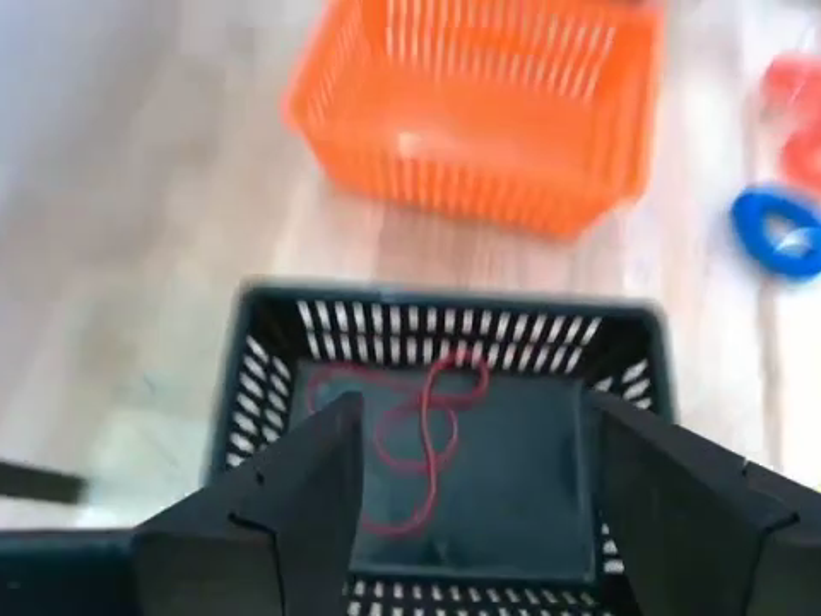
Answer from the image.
Operator: The orange basket @ (472, 103) is to the right of the end effector, true? Format: JSON
Robot: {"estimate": true}
Operator: Does the extended centerline of the gripper come within 2 in of the black basket @ (513, 555)? Format: JSON
Robot: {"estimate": false}
Operator: Tool tip moves 5.9 in along its heading. Still short of the black basket @ (513, 555) afterwards? Format: JSON
Robot: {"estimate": false}
Operator: Distance from the jaw tips to the orange basket @ (472, 103) along the approach axis? I need it in inches. A rough figure will do. Format: JSON
Robot: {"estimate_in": 9}
